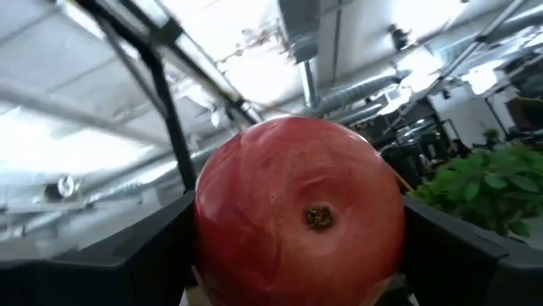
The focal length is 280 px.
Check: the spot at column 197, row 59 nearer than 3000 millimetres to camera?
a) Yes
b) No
a)
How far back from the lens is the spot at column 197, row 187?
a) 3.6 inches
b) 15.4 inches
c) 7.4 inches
a)
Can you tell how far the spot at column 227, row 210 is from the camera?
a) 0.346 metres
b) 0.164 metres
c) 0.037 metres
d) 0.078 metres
d)
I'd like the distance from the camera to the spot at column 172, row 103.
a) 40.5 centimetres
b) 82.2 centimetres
b)
